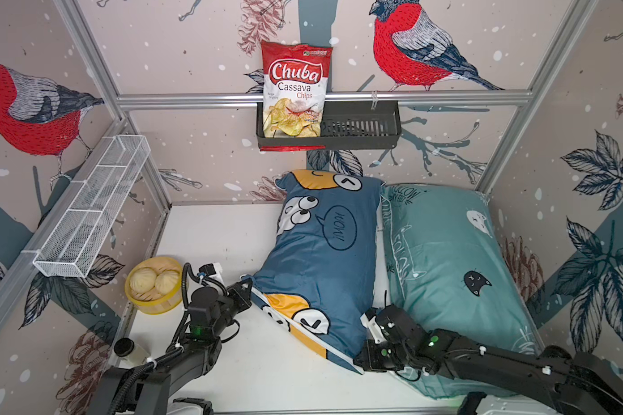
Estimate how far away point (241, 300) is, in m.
0.784
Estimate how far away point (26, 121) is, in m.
0.673
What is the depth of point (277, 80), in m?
0.846
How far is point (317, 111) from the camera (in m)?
0.878
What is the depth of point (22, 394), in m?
0.633
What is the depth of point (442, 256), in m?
0.890
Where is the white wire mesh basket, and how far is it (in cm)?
(72, 249), 71.0 cm
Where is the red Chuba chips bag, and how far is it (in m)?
(296, 76), 0.845 m
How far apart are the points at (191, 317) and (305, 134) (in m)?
0.550
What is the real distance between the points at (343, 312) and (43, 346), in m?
0.677
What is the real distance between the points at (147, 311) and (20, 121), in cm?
55.4
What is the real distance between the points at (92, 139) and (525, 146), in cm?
127.1
